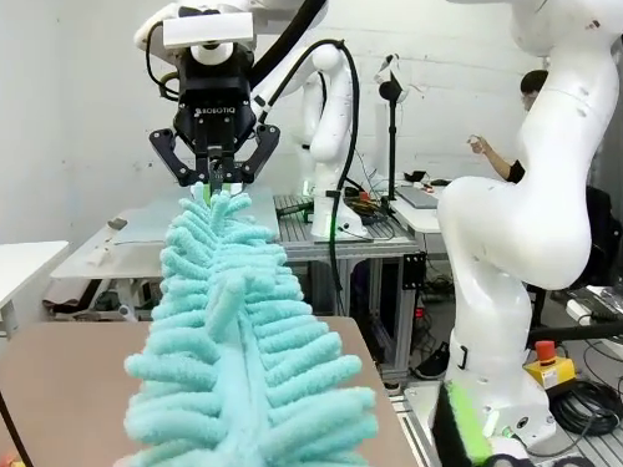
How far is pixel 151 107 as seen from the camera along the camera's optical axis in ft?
9.71

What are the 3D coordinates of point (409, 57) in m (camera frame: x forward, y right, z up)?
(3.049, 0.708, 1.280)

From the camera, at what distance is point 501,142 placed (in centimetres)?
333.7

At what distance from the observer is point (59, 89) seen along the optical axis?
2673 mm

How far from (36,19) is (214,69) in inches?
107.69

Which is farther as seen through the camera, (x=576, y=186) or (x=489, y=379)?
(x=489, y=379)

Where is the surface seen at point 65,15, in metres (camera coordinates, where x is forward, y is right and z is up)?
(2.644, -1.729, 1.624)

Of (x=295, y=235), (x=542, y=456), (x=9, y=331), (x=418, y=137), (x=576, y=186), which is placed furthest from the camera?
(x=418, y=137)

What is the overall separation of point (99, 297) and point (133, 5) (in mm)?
2037

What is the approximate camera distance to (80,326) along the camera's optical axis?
2.256 ft

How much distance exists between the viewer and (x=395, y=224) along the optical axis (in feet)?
6.02

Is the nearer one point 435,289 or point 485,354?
point 485,354

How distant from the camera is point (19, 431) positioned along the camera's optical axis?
425 millimetres

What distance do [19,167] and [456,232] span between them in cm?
242.7

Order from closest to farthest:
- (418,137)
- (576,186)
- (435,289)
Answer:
(576,186)
(435,289)
(418,137)

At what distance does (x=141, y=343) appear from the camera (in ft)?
2.10

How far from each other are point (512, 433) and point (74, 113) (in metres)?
3.24

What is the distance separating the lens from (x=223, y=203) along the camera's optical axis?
279mm

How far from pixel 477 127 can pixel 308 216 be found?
1989mm

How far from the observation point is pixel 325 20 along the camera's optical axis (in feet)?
9.53

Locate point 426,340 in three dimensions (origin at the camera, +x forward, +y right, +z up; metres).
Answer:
(2.214, 0.598, -0.541)

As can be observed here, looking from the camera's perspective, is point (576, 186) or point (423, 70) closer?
point (576, 186)

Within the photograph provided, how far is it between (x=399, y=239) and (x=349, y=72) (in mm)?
634
